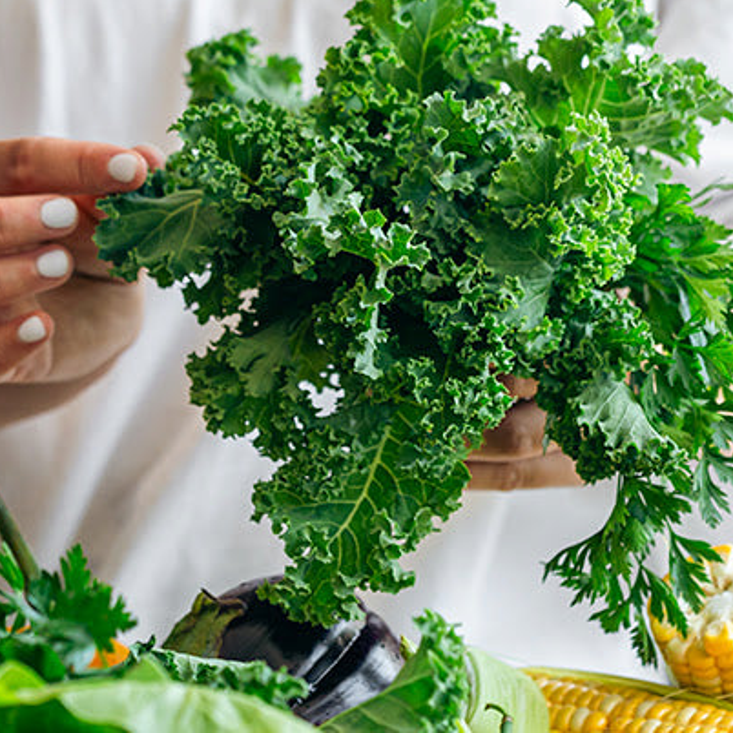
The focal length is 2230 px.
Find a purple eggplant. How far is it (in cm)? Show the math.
Location: (294, 648)
Opposite edges: (181, 619), (394, 675)
Span in the image = sqrt((394 - 181)^2 + (675 - 619)^2) = 220 px
True span: about 7.6 cm
Distance from the camera = focal length * true span / span in the image = 2230 * 7.6 / 220 = 77.0 cm
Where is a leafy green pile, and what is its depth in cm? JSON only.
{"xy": [469, 283], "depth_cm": 73.0}
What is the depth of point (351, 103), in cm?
76.2
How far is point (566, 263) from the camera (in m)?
0.746
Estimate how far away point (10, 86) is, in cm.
115.3
